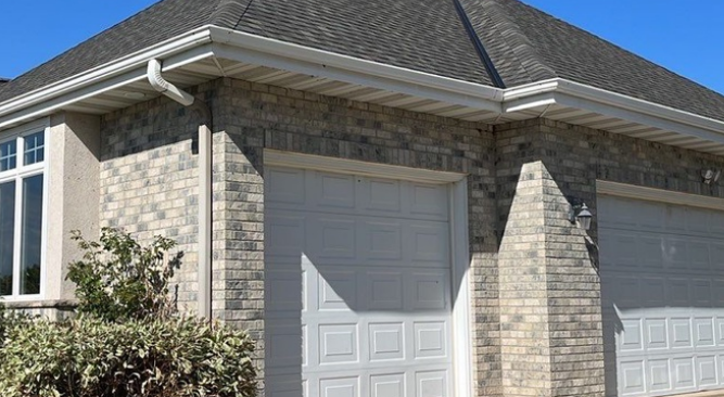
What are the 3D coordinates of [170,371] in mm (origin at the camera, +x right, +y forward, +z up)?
(-1459, 7254, -1319)

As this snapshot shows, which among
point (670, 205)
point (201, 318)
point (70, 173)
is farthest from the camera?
point (670, 205)

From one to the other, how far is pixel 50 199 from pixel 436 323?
444cm

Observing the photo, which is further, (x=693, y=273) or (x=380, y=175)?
(x=693, y=273)

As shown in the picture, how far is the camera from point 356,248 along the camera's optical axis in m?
10.1

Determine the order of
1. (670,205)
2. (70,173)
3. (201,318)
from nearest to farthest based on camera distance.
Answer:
(201,318), (70,173), (670,205)

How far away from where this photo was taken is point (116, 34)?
12.5m

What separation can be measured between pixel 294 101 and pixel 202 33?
1617mm

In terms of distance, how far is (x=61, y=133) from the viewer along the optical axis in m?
10.1

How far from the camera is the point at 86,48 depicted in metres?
12.9

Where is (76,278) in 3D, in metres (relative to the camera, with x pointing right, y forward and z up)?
(-2.77, 9.15, -0.77)

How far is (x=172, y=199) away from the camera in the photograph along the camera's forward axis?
29.9 ft

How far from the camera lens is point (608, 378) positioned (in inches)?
463

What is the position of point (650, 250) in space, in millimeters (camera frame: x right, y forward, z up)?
(3793, 12745, -673)

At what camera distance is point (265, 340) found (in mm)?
9037

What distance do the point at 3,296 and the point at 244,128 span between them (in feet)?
13.0

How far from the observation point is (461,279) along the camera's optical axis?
1088cm

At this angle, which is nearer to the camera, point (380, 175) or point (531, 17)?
point (380, 175)

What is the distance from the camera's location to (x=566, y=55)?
41.9 ft

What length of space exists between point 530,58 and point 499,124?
910 mm

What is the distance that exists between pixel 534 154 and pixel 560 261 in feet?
4.07

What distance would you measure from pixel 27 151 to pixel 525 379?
6.18 metres
